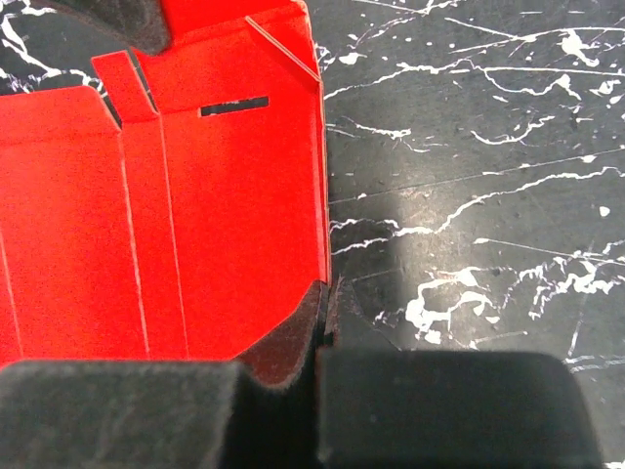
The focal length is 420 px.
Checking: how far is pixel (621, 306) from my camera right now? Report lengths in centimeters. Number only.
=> 19.2
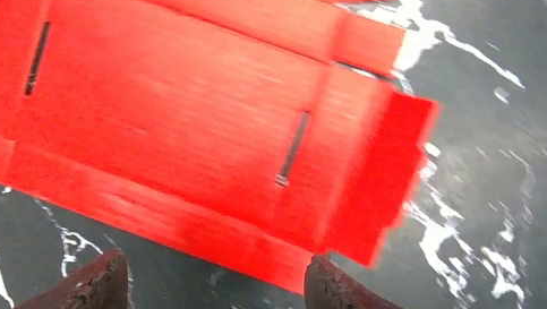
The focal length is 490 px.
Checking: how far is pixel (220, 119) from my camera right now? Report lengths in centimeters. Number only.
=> 21.9
